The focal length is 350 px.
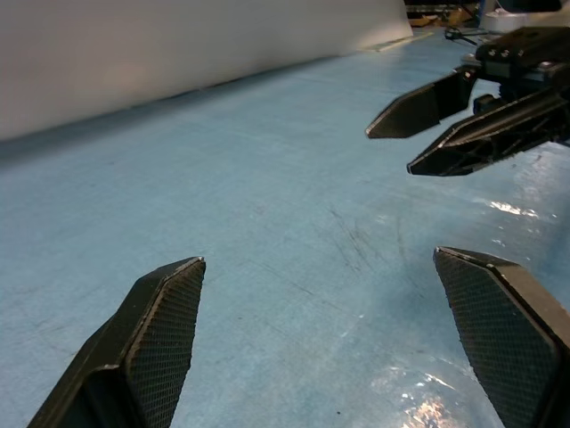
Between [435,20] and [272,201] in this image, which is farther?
[435,20]

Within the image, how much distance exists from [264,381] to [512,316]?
0.120m

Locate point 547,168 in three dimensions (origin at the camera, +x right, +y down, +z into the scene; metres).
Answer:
(0.241, -0.051, 0.314)

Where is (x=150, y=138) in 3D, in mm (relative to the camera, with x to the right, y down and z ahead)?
(-163, -103, 422)

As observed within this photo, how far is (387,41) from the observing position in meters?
0.853

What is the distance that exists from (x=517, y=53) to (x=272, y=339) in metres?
0.189

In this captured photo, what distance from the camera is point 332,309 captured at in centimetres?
19.2

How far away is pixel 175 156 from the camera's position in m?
0.372

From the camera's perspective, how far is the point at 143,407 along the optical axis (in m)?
0.066

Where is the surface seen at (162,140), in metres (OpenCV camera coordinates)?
(-0.145, -0.099, 0.414)

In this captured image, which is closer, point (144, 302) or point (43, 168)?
point (144, 302)

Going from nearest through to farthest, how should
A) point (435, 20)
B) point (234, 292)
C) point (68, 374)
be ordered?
point (68, 374) < point (234, 292) < point (435, 20)

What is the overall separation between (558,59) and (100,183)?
1.160ft

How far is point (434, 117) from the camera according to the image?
21.7 cm

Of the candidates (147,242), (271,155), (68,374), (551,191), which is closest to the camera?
(68,374)

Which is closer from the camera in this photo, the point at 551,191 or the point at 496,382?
the point at 496,382

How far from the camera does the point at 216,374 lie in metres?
0.165

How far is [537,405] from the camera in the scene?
64 millimetres

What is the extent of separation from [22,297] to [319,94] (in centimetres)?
44.7

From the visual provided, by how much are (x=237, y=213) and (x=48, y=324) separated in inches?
5.41

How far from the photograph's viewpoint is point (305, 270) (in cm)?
21.7

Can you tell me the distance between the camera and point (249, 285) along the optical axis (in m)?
0.208

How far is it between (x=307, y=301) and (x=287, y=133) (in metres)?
0.254
